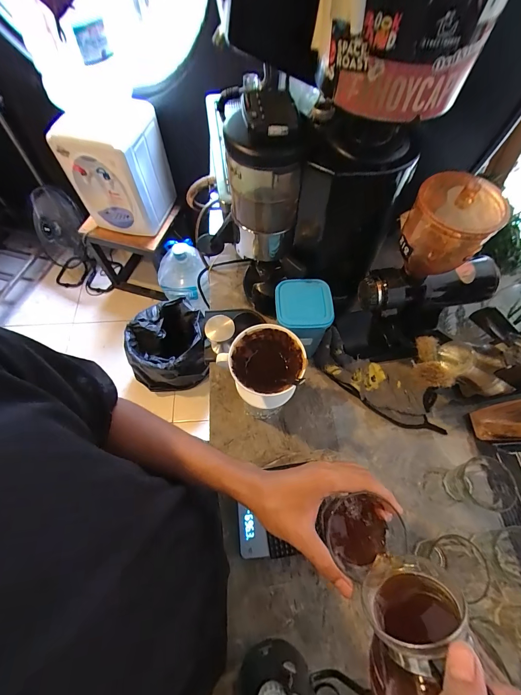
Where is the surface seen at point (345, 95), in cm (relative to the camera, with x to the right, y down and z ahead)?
(9.1, -27.2, 33.2)

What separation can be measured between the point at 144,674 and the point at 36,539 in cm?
11.9

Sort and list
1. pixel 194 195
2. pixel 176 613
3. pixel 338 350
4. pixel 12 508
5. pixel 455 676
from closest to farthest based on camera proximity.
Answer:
1. pixel 12 508
2. pixel 455 676
3. pixel 176 613
4. pixel 338 350
5. pixel 194 195

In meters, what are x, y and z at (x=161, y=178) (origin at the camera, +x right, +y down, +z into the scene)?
(-0.419, -0.713, 1.299)

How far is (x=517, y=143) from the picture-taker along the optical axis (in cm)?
74.3

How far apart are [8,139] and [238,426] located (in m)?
1.626

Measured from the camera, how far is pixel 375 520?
1.103 ft

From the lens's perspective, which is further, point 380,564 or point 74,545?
point 380,564

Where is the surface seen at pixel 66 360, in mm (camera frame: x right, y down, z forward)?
(-211, 15, 335)

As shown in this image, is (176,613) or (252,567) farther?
(252,567)

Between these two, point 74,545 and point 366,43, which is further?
point 366,43

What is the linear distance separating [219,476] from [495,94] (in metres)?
0.759

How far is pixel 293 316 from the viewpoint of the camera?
0.515 meters

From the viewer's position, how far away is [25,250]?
1.817m

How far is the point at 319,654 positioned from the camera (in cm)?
44.7

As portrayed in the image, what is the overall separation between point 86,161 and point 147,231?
0.396m

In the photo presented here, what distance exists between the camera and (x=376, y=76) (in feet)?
0.997

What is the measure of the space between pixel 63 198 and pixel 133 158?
1.870 feet

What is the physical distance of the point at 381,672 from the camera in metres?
0.253

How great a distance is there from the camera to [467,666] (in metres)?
0.186

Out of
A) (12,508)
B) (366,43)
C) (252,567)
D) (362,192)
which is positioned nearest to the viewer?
(12,508)

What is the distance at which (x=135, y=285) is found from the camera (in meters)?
1.813

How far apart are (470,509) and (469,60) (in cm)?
63.2
